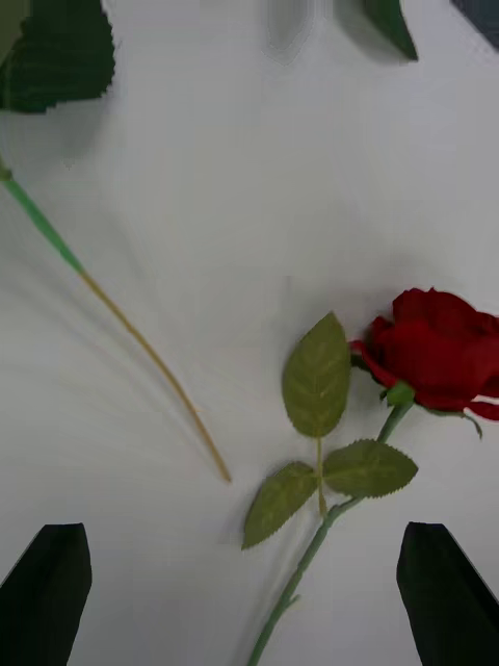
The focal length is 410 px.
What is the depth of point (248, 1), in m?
0.21
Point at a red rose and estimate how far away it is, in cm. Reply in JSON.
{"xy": [444, 350], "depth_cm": 20.1}
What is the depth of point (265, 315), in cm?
23.0
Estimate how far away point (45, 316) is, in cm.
18.2
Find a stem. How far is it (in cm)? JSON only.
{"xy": [16, 190], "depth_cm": 17.1}
